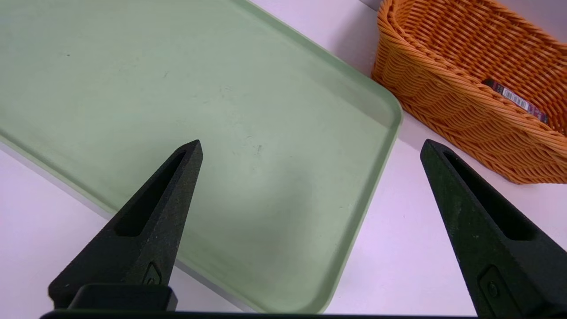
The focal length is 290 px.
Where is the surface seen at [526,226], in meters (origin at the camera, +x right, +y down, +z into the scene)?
(0.064, 0.017, 0.076)

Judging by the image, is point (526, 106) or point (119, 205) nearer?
point (119, 205)

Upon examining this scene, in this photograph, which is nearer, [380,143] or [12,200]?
[12,200]

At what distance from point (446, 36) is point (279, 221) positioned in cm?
34.7

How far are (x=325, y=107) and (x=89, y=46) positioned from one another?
0.229 meters

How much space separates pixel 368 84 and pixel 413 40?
80 mm

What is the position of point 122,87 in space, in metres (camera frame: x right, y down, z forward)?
(-0.142, -0.065, 0.248)

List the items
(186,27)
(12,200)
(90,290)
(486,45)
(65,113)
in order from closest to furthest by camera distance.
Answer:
(90,290) < (12,200) < (65,113) < (186,27) < (486,45)

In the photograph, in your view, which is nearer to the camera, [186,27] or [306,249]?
[306,249]

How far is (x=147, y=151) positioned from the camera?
228mm

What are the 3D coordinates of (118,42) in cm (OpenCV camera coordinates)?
(-15.7, -11.2, 26.8)

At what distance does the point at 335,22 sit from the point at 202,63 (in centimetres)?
20.1

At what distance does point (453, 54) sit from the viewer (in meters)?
0.392

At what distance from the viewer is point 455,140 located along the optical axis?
33.3 centimetres

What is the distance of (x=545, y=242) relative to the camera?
0.071m

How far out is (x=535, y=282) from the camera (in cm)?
6.1

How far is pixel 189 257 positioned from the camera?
20.1 centimetres

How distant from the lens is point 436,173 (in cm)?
10.8

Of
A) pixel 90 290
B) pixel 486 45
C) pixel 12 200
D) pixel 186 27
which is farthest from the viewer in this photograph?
pixel 486 45

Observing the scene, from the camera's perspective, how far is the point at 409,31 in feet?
1.299

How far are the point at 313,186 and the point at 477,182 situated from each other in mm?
168

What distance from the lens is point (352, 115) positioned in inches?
12.18

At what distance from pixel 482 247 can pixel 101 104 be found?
0.883 ft
